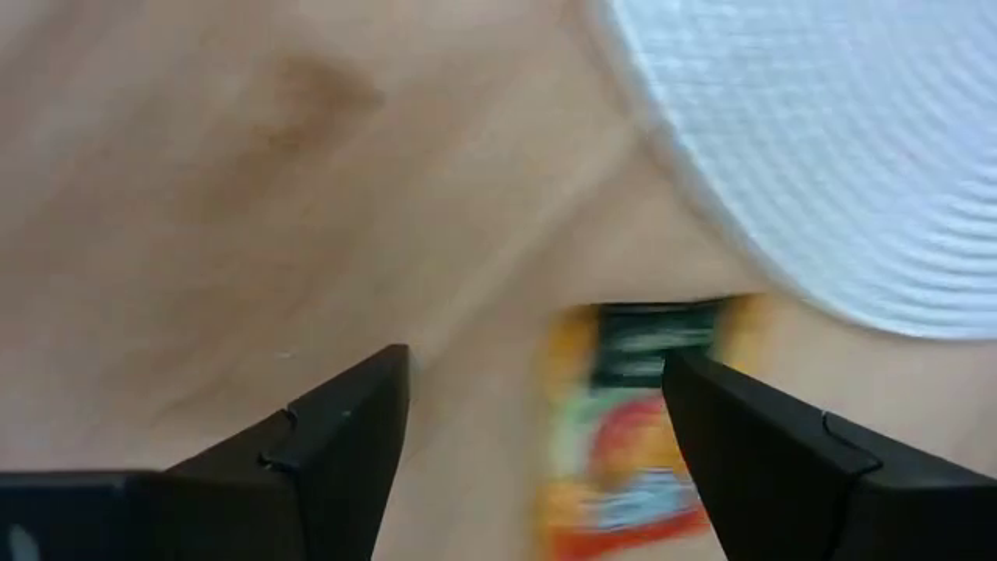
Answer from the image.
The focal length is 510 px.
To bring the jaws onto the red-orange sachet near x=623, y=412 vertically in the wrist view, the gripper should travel 2.2 centimetres down.
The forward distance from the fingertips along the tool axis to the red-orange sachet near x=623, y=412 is 1.8 centimetres.
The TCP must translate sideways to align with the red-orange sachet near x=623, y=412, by 2.2 centimetres to the right.
